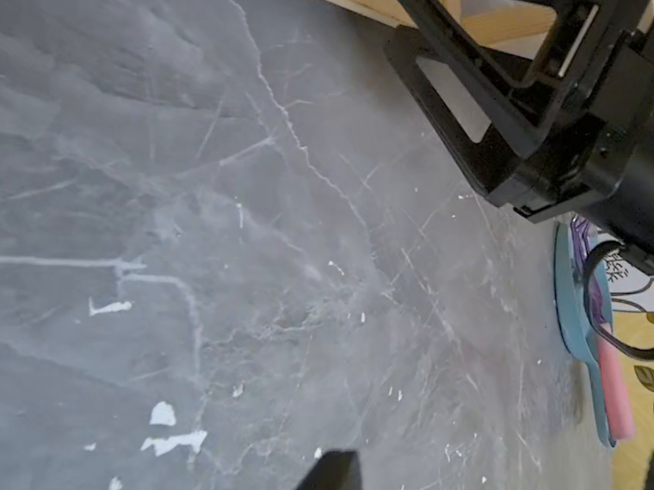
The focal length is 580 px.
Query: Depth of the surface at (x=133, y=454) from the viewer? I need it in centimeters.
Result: The camera is 21.5 cm from the surface at (x=133, y=454).
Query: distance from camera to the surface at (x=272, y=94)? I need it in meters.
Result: Approximately 0.260 m.
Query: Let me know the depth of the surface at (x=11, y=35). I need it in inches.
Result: Approximately 7.3 in.
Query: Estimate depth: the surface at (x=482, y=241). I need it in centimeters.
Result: About 41.5 cm.
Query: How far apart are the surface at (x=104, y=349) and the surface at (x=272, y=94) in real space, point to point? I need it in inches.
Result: Just about 4.4 in.
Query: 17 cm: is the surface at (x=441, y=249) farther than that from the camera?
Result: Yes
